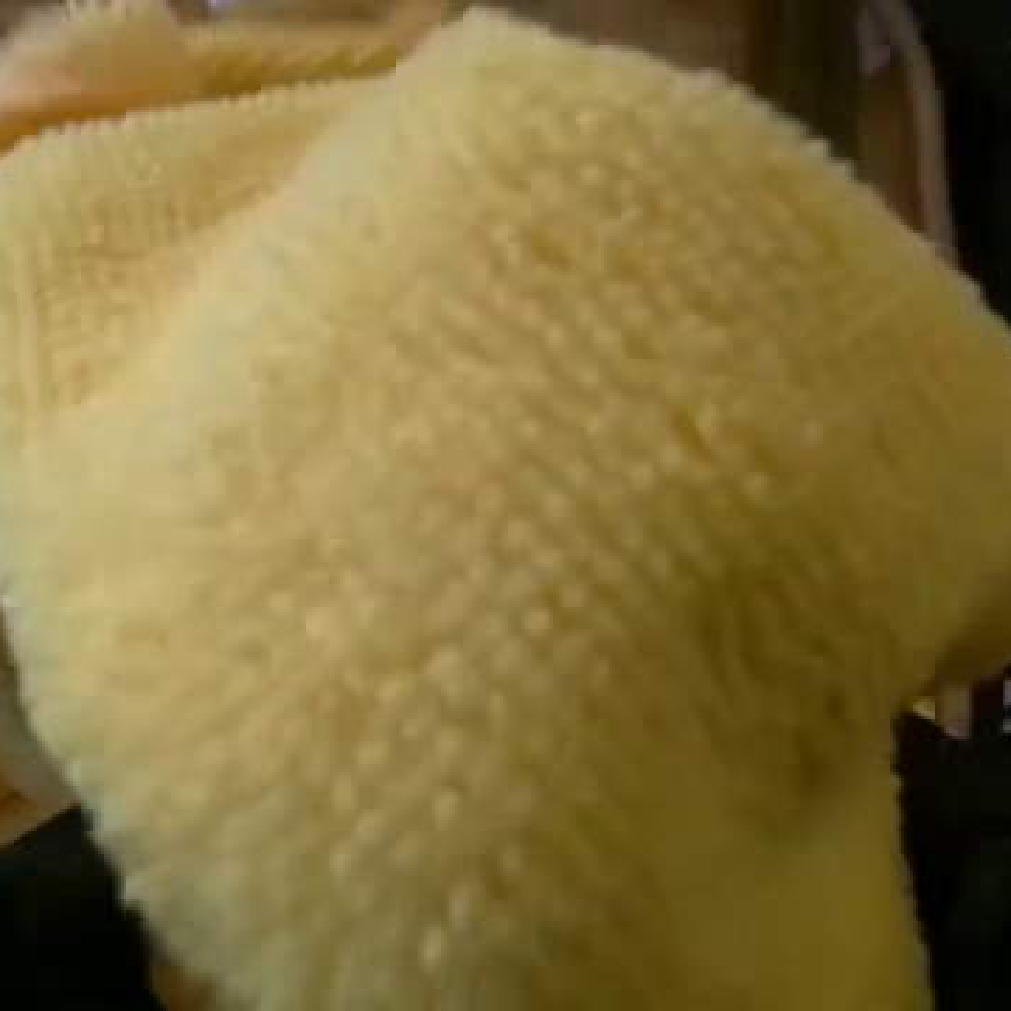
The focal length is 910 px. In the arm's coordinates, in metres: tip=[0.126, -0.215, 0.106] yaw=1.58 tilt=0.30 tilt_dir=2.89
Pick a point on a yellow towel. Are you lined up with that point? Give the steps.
Yellow towel: at (518, 461)
Spot straight below the gripper: (458, 548)
Error right in the image ≈ -0.010 m (measured parallel to the ground, though from here the point appears right of the landing spot)
Error up in the image ≈ 0.024 m
Image right, in the arm's axes = (cos(yaw), sin(yaw)) = (cos(1.58), sin(1.58)) = (-0.009, 1.000)
Image up, in the arm's axes = (-sin(yaw), cos(yaw)) = (-1.000, -0.009)
Move = error right · image right + error up · image up = -0.010 · (-0.009, 1.000) + 0.024 · (-1.000, -0.009) = (-0.024, -0.010) m
New position = tip + move = (0.126, -0.215) + (-0.024, -0.010) = (0.102, -0.225) m
Distance to move = √((-0.024)² + (-0.010)²) = 0.026 m
Lined up (within 0.02 m)? 0.026 ≥ 0.02, so no
